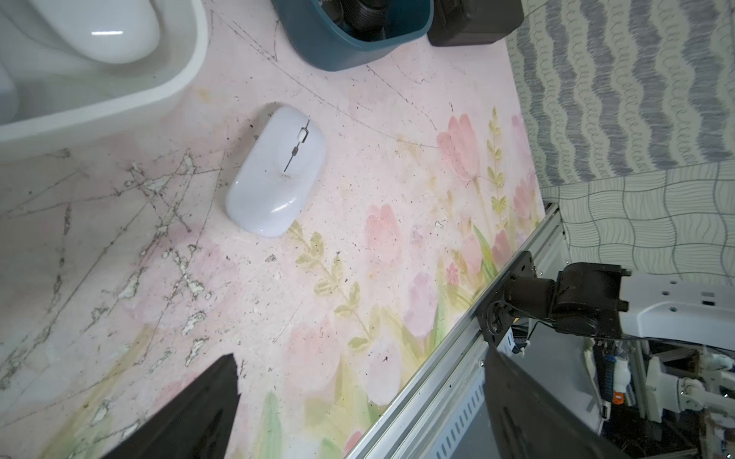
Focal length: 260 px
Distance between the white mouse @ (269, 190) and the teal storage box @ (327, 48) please 12.4 centimeters
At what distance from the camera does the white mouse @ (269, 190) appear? 20.6 centimeters
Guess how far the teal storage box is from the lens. 22.0 centimeters
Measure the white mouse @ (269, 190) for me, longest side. 10.8 centimeters
